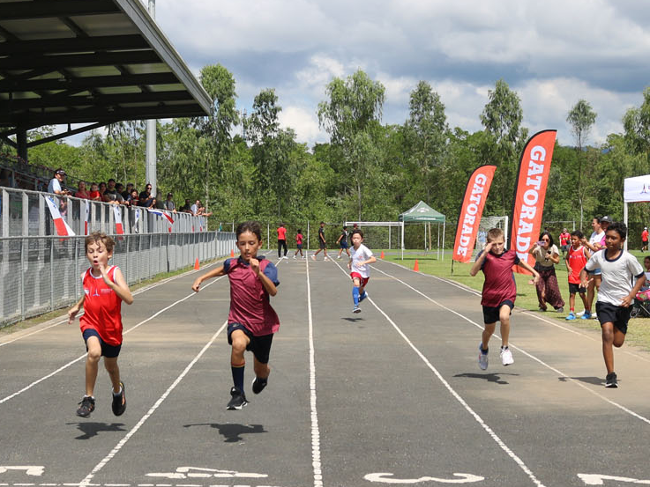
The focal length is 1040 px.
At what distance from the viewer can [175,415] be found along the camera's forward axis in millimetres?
10149

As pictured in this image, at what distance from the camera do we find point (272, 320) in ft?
31.5

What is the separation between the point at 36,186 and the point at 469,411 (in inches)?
1065

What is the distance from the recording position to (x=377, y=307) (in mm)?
24332

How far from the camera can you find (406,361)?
1455cm

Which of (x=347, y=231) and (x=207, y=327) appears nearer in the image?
(x=207, y=327)

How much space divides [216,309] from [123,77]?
17254 mm

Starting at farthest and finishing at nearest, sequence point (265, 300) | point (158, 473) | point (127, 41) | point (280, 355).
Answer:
point (127, 41) → point (280, 355) → point (265, 300) → point (158, 473)

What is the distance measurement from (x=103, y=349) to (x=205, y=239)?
4411 cm

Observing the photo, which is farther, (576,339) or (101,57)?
(101,57)

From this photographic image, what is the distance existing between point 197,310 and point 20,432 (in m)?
13.8

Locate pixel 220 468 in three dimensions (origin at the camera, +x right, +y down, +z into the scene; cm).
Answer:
(-79, 170, 782)

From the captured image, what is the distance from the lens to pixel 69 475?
24.7ft

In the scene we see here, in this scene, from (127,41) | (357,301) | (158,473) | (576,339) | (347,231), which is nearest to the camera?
(158,473)

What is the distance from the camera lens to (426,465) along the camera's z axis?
805cm

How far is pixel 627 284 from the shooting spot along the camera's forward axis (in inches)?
492

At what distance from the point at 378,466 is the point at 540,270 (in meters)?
16.0

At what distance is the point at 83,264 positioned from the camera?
81.3 feet

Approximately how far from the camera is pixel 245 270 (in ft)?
30.7

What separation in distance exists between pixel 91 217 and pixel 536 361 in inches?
557

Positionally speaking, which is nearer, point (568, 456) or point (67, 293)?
point (568, 456)

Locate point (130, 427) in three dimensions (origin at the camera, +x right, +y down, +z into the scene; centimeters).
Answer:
(-179, 170, 950)

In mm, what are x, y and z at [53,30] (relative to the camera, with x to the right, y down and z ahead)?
(-8061, -6332, 30572)
